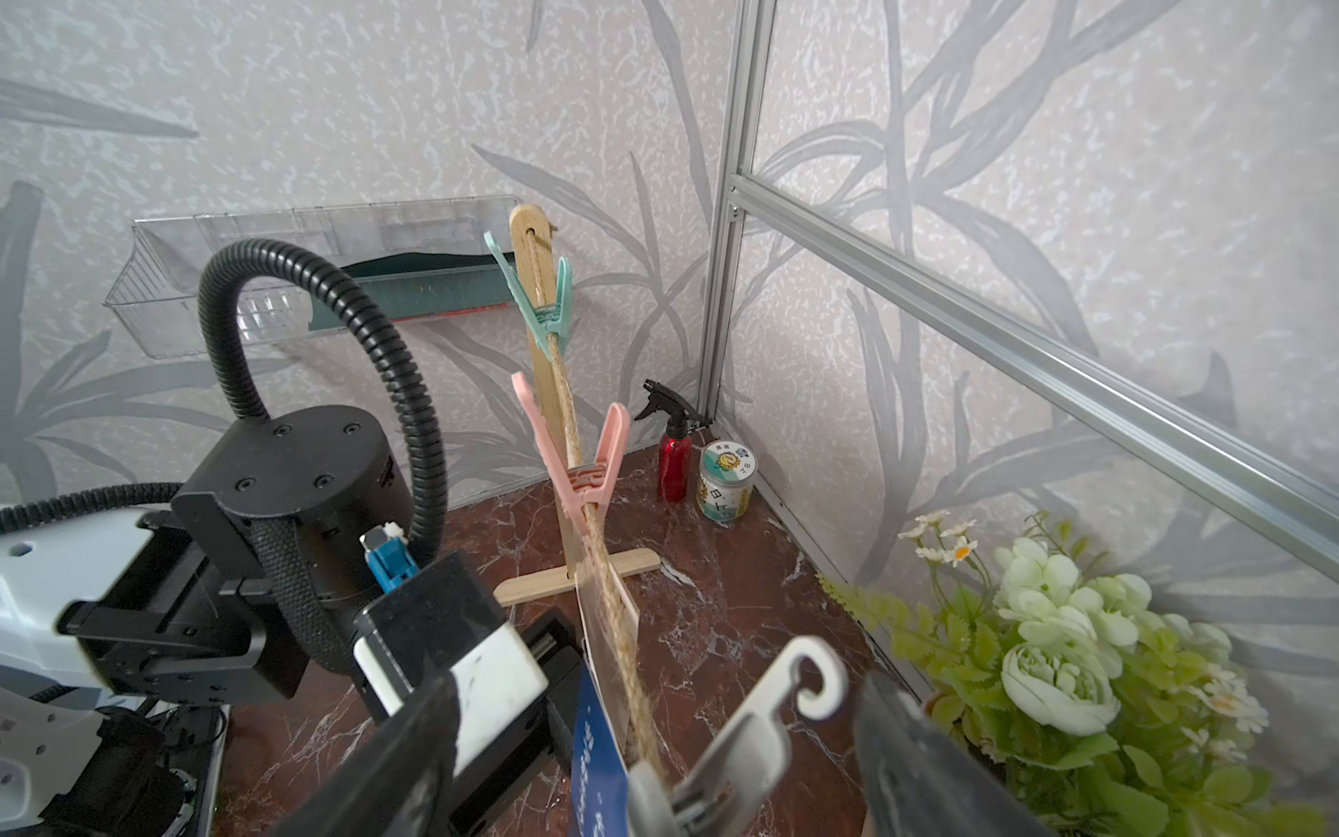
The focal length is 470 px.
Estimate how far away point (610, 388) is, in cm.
79.8
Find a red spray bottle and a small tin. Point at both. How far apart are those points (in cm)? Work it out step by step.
Red spray bottle: pixel (676, 446), depth ≈ 67.9 cm
Small tin: pixel (727, 469), depth ≈ 67.7 cm
Gap in the image plane ≈ 7.9 cm
Depth gap = 67.9 - 67.7 = 0.2 cm
Straight-line distance = sqrt(gap in the image plane^2 + depth gap^2) = sqrt(7.9^2 + 0.2^2) = 7.9 cm
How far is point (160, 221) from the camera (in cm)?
44.1
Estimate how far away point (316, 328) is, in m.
0.457
